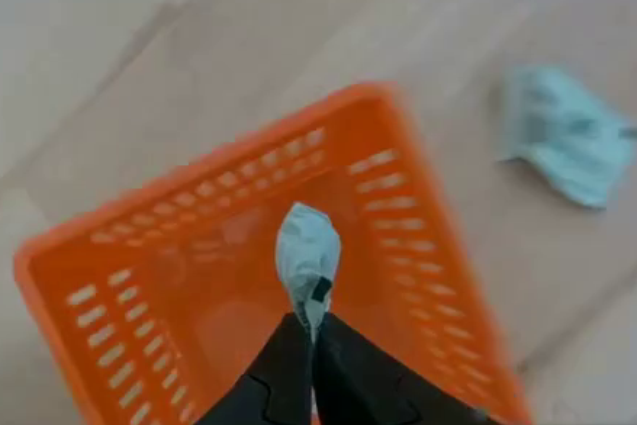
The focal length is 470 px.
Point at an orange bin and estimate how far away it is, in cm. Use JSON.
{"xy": [153, 292], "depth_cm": 18.0}
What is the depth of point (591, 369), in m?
0.180
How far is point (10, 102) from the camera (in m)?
0.177
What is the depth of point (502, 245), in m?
0.176
